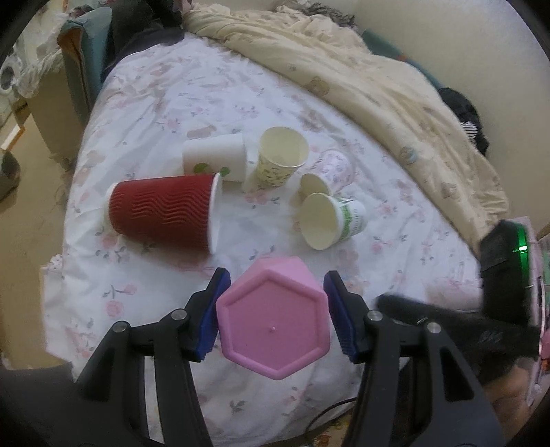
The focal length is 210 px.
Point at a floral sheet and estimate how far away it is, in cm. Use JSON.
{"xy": [163, 97], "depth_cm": 31.9}
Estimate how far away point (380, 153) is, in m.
0.439
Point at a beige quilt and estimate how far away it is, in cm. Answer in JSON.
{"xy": [382, 94], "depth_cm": 51.6}
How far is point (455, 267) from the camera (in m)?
0.332
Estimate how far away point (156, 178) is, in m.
0.192
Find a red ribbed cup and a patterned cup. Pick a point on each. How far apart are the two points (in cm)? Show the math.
Red ribbed cup: at (176, 211), depth ≈ 17.6 cm
Patterned cup: at (283, 148), depth ≈ 26.8 cm
Difference across the image ≈ 13.3 cm
Depth difference = 26.8 − 17.6 = 9.2 cm
Distance = √(difference across the image² + depth difference²) = √(13.3² + 9.2²) = 16.2 cm
